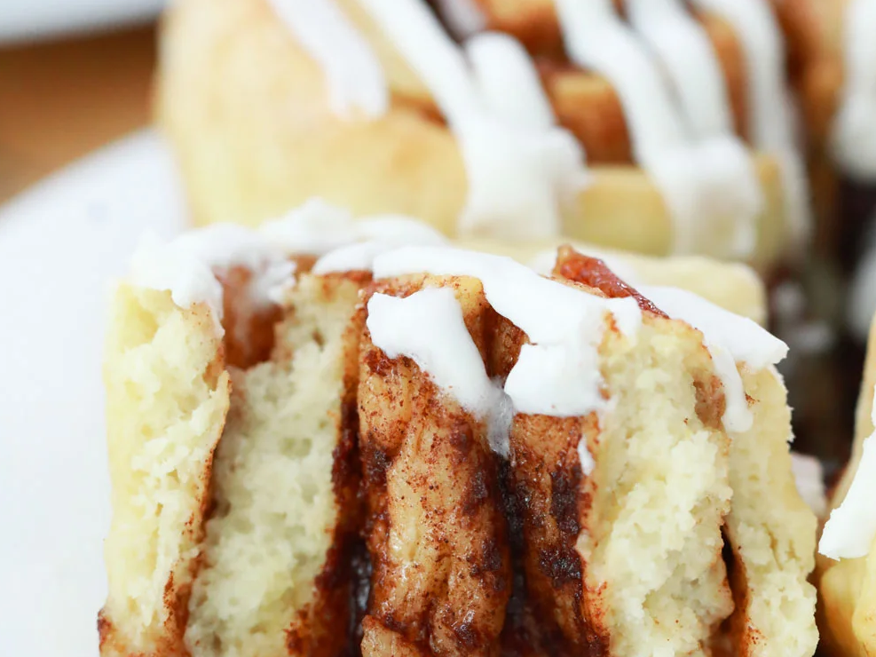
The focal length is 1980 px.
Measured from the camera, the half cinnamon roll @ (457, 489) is 8 in away.
